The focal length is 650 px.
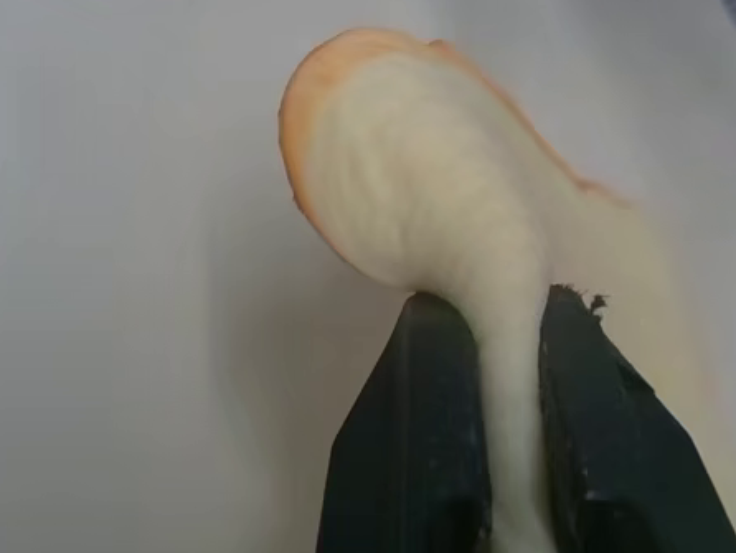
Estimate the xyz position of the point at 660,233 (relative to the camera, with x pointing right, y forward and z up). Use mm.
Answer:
(83, 177, 12)

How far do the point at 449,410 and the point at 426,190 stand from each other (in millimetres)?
33

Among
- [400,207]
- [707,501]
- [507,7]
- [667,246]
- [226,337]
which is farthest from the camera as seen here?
[507,7]

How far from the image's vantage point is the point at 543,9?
22.6 cm

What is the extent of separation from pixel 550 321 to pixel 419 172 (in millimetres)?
28

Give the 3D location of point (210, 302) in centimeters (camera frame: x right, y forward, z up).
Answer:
(-3.5, 15.1, -0.6)

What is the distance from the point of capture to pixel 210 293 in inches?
5.97

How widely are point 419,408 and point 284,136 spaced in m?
0.05

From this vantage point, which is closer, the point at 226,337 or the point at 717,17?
the point at 226,337

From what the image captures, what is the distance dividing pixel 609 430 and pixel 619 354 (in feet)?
0.04

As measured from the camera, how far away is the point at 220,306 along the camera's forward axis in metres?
0.15

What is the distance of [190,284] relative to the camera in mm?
153

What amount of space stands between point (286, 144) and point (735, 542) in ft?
0.25

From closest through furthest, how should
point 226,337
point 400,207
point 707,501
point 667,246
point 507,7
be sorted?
point 707,501 → point 400,207 → point 226,337 → point 667,246 → point 507,7

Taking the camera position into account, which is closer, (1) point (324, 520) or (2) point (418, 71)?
(1) point (324, 520)

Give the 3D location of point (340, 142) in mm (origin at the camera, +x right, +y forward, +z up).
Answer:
(-4, 93, 19)

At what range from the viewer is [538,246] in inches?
3.16

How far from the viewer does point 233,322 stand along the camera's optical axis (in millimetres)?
148

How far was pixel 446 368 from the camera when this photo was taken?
0.07 metres

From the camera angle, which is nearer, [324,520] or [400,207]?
[324,520]

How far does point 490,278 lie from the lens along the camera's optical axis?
0.250ft

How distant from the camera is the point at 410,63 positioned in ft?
0.32
